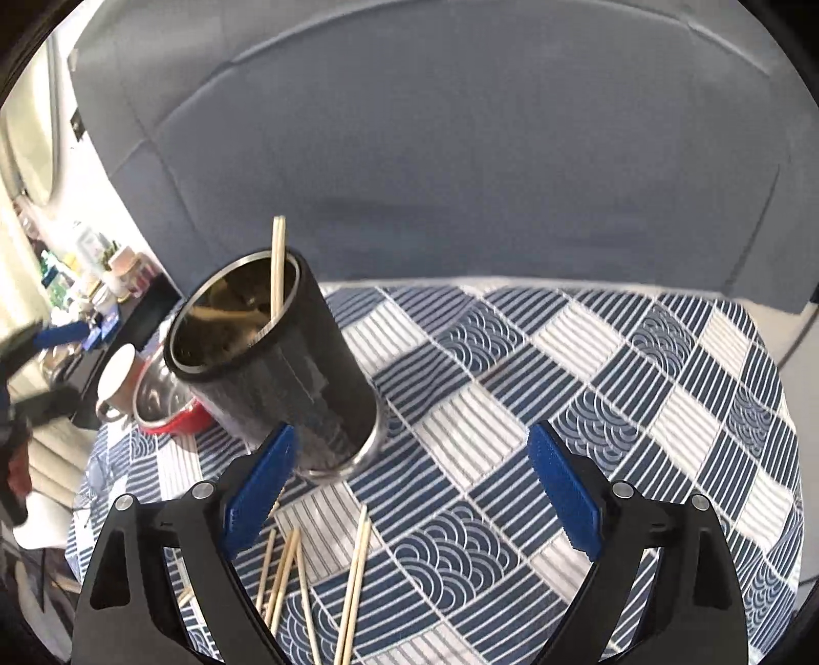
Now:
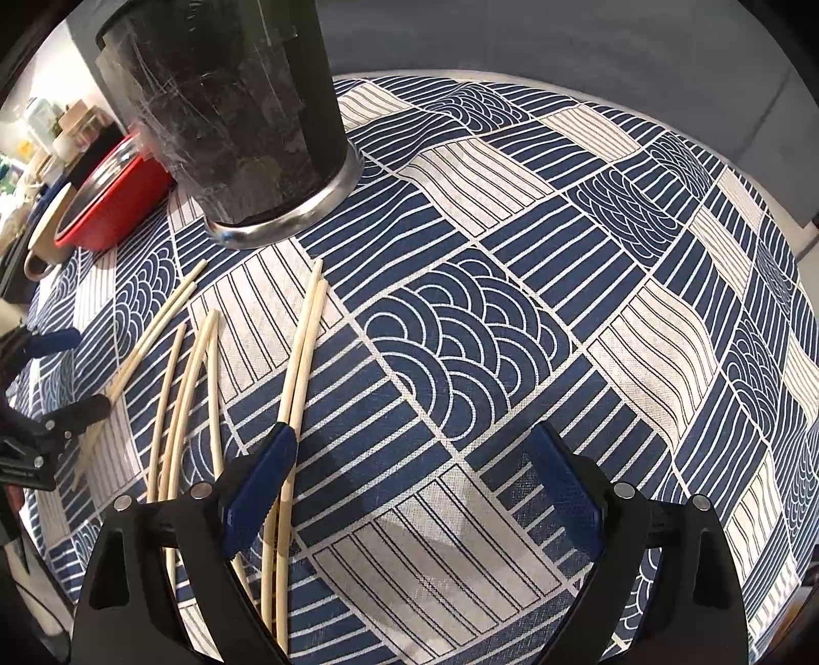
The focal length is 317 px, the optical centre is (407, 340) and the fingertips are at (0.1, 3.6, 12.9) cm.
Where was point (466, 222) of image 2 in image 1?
[460, 478]
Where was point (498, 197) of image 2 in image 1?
[485, 450]
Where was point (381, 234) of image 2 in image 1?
[404, 489]
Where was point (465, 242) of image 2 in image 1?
[458, 495]
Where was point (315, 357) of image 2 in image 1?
[366, 565]
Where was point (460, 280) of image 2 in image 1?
[452, 523]
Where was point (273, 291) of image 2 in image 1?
[335, 520]
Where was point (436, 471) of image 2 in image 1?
[432, 625]
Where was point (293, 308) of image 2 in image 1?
[350, 534]
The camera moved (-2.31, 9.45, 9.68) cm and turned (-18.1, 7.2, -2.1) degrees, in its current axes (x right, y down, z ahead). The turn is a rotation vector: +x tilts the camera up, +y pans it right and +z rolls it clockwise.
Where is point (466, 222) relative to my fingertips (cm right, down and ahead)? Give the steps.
In image 1: (460, 478)
Lens distortion: too large to triangulate
Depth ≈ 15.7 cm
Right of the camera ≈ 3.1 cm
Down from the camera ≈ -6.2 cm
Offset = (right, down, depth) - fingertips = (3.1, -6.2, 15.7) - (0.1, 3.6, 12.9) = (3.0, -9.8, 2.8) cm
Would closing now pinch that exact spot? no
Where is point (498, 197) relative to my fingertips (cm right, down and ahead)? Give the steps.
In image 1: (485, 450)
Lens distortion: too large to triangulate
Depth ≈ 16.4 cm
Right of the camera ≈ 5.2 cm
Down from the camera ≈ -8.3 cm
Offset = (right, down, depth) - fingertips = (5.2, -8.3, 16.4) - (0.1, 3.6, 12.9) = (5.1, -11.9, 3.5) cm
Would closing now pinch that exact spot? no
